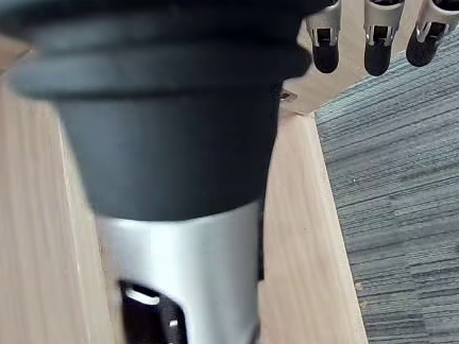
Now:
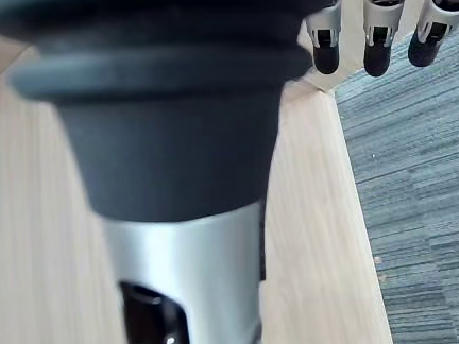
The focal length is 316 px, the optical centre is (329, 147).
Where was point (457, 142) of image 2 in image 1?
[438, 171]
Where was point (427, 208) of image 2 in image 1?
[408, 236]
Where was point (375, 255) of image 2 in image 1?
[356, 281]
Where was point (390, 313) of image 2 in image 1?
[371, 339]
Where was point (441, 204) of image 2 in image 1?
[421, 232]
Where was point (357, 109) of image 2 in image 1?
[338, 131]
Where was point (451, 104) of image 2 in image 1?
[432, 131]
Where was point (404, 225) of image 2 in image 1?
[385, 252]
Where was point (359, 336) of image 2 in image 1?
out of view
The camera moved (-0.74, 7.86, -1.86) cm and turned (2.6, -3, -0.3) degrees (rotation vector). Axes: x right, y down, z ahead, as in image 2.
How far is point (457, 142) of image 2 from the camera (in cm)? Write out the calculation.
In image 1: (438, 171)
Lens distortion: small
Without the rotation = (438, 171) rotated by (-2.6, 3, 0.3) degrees = (457, 187)
Parallax in y = 187 − 142 = 45 px
Pixels from centre = 187 − 147 = 40 px
Depth = (focal length × move down − pixels from centre × move ahead) / parallax = (316 × 7.86 − 40 × (-1.86)) / 45 = (2483.76 − (-74.4)) / 45 = 2558.16 / 45 = 56.8 cm
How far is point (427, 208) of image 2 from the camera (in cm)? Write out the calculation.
In image 1: (408, 236)
Lens distortion: small
Without the rotation = (408, 236) rotated by (-2.6, 3, 0.3) degrees = (427, 254)
Parallax in y = 254 − 208 = 46 px
Pixels from centre = 254 − 147 = 107 px
Depth = (focal length × move down − pixels from centre × move ahead) / parallax = (316 × 7.86 − 107 × (-1.86)) / 46 = (2483.76 − (-199.02)) / 46 = 2682.78 / 46 = 58.3 cm
